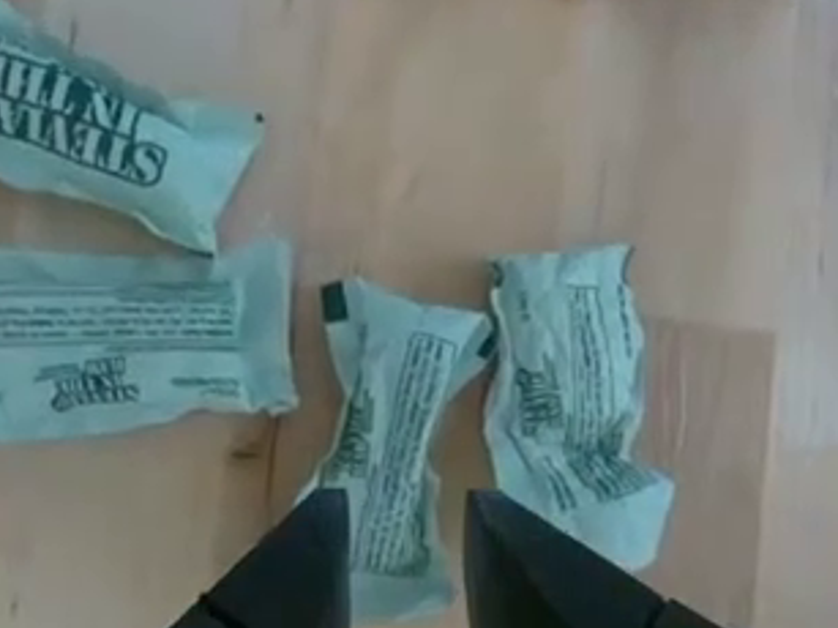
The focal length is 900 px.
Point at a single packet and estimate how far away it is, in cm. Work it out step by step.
Location: (388, 432)
Edge pixels: (372, 620), (410, 297)
Span in pixels = √((410 - 372)² + (620 - 297)²) = 325 px
True span ≈ 5.1 cm
Depth = focal length × true span / span in pixels = 900 × 5.1 / 325 = 14.1 cm
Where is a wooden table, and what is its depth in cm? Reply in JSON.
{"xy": [159, 585], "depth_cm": 14.2}
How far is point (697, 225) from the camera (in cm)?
15.8
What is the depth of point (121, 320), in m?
0.134
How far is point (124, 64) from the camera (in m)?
0.143
